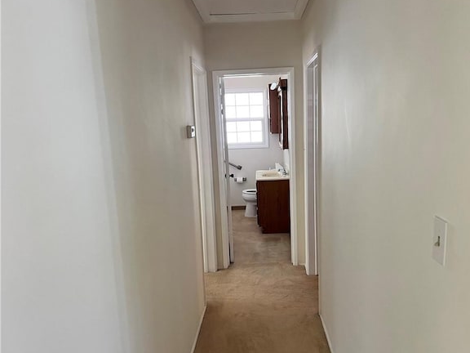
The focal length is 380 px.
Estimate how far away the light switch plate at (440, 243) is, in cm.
96.4
